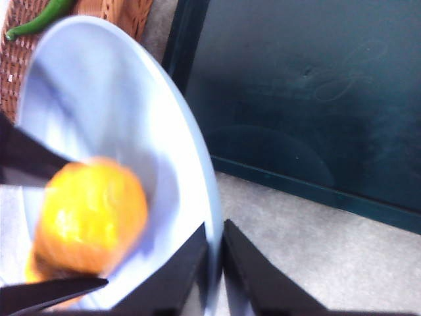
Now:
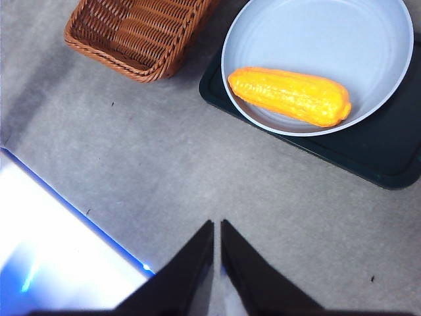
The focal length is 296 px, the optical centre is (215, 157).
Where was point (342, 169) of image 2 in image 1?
[388, 225]
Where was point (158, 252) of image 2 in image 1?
out of view
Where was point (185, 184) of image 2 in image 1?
hidden
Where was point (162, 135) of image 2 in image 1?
hidden
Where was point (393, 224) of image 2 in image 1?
out of view
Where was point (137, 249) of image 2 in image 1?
out of view
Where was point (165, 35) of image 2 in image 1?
hidden
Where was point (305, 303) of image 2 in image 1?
on the gripper
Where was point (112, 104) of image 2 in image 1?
hidden
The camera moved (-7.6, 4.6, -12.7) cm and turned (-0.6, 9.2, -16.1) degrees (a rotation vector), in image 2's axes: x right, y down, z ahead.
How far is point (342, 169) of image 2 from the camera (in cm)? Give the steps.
Same point in image 1: (388, 225)
Lens distortion: small
With the camera's turn undone = (388, 225) rotated by (0.6, -9.2, 16.1) degrees = (307, 253)
Parallax in y = 253 − 169 = 84 px
Pixels from centre = 253 − 157 = 96 px
Depth = (focal length × move down − pixels from centre × move ahead) / parallax = (296 × 4.6 − 96 × (-12.7)) / 84 = (1361.6 − (-1219.2)) / 84 = 2580.8 / 84 = 30.7 cm
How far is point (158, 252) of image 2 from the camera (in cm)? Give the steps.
Same point in image 1: out of view, so can't triangulate
Depth by eye ≈ 36.0 cm
